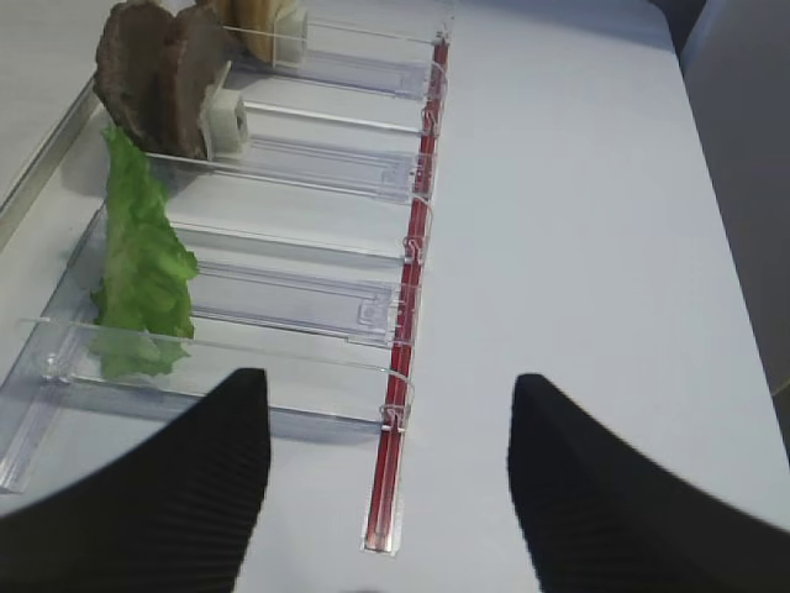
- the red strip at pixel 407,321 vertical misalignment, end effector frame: down: 7.5 centimeters
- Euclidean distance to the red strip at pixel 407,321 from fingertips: 20.7 centimeters
